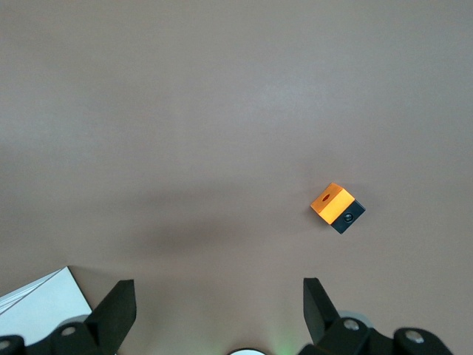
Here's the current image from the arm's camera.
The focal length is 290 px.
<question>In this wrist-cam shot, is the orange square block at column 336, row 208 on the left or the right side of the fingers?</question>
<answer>right</answer>
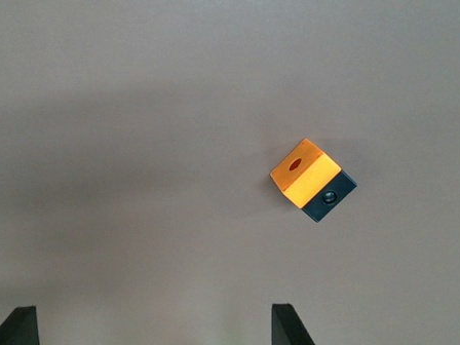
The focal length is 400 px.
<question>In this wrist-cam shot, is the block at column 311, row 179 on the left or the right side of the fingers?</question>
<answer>right</answer>
